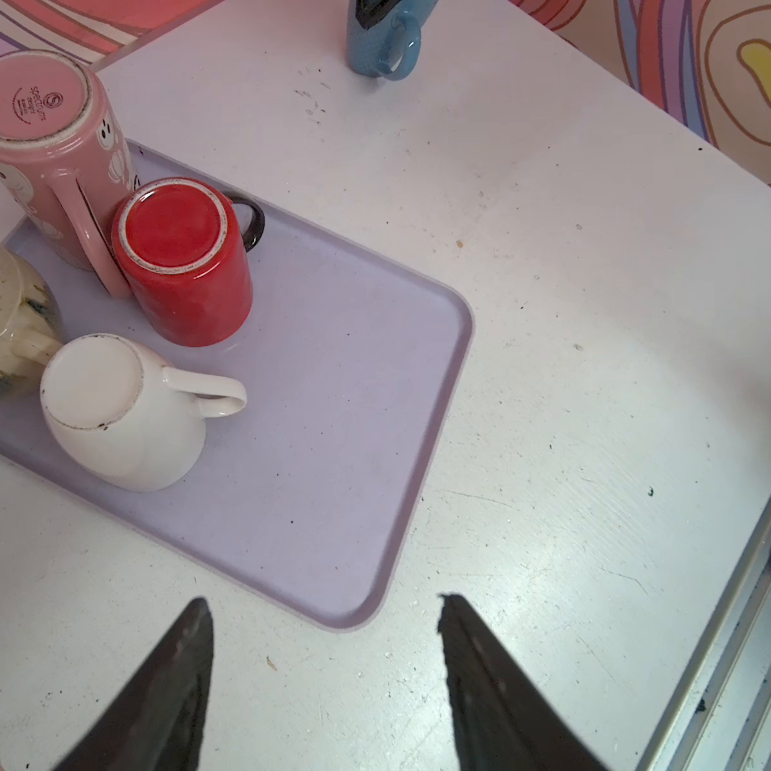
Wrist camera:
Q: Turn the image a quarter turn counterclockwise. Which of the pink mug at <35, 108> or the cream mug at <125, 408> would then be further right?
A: the cream mug
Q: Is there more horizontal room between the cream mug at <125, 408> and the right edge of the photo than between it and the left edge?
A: yes
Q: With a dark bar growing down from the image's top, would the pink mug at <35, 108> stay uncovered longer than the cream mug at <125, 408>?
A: no
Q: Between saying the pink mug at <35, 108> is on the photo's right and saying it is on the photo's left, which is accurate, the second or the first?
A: the second
